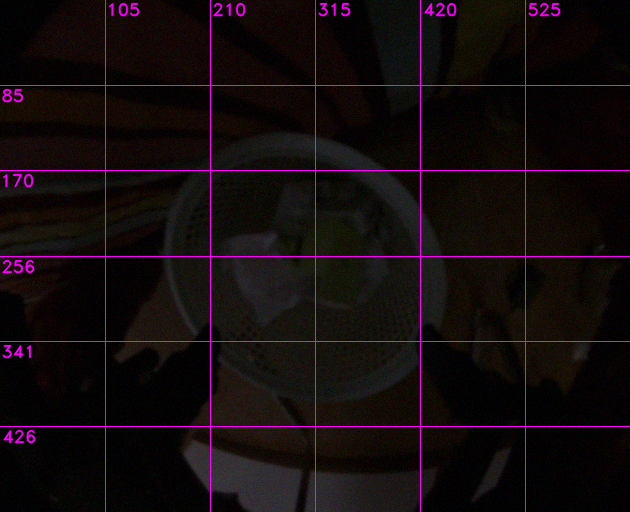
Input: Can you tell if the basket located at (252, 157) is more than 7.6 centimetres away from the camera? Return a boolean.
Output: true
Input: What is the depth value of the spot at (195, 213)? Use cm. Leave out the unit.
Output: 19.1
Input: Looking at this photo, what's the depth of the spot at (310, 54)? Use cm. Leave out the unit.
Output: 6.8
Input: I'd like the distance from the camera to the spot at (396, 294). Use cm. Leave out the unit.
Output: 25.8
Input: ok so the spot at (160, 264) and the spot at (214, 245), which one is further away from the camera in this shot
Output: spot at (160, 264)
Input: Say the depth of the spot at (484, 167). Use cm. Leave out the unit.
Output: 29.8
